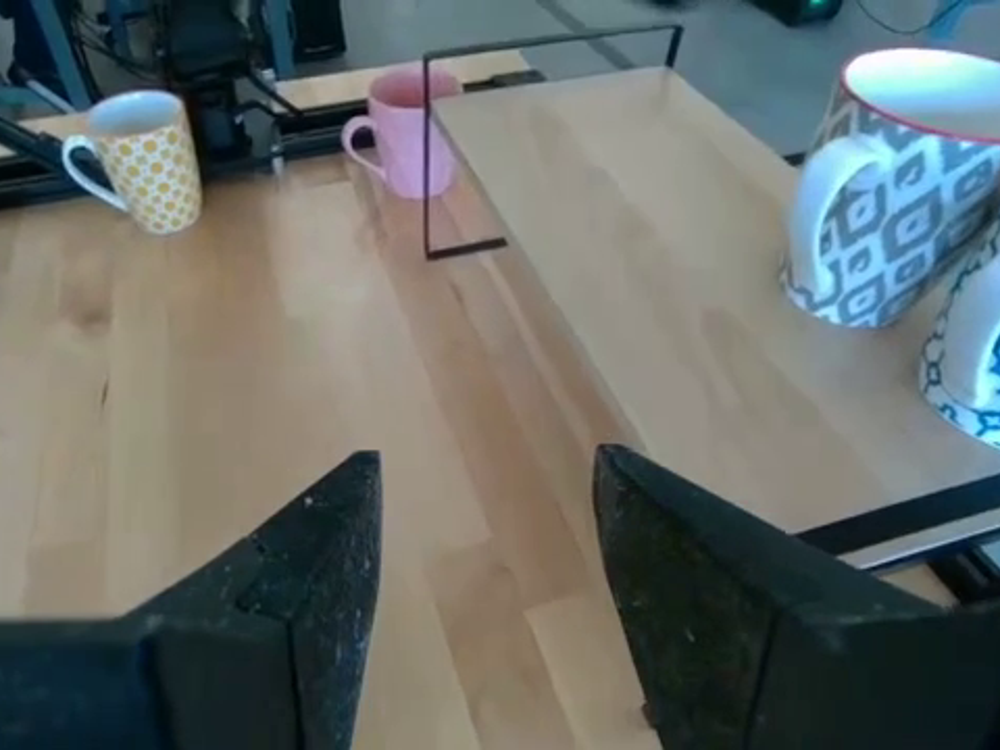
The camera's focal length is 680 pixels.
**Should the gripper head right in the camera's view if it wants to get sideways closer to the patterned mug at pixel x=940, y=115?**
yes

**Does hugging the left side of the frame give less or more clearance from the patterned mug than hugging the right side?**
more

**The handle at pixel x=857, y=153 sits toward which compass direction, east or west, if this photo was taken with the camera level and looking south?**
west

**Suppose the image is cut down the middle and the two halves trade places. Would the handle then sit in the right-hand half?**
no

